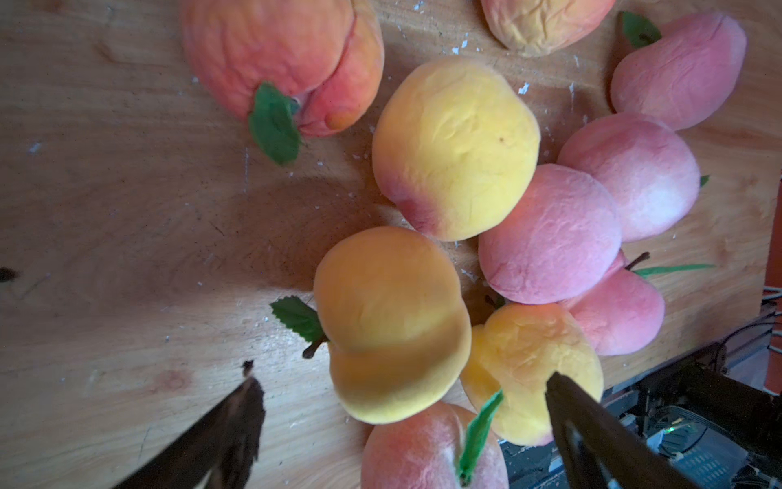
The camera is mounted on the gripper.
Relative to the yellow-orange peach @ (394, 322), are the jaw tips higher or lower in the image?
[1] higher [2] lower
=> [2]
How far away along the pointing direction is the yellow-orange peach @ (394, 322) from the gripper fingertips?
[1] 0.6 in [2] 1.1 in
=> [1]
